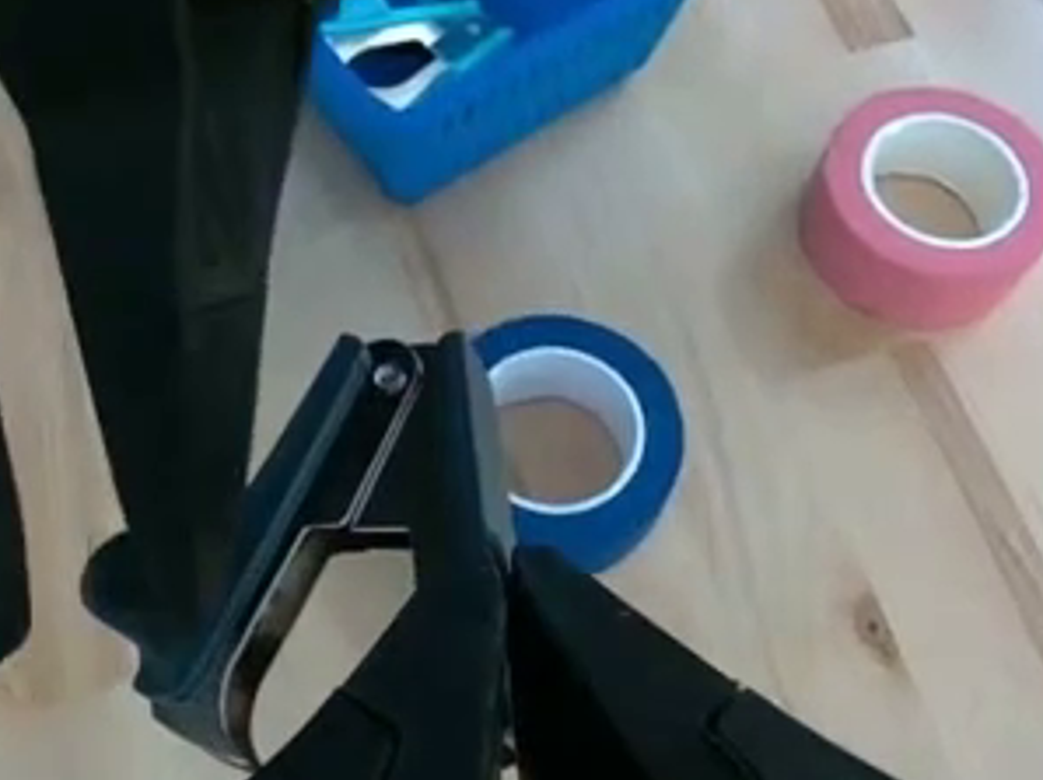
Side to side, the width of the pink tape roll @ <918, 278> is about 6 centimeters.
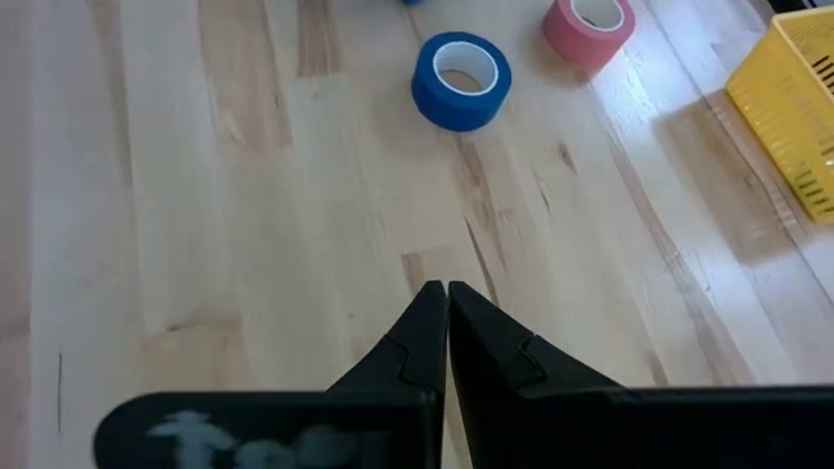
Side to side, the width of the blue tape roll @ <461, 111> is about 6 centimeters.
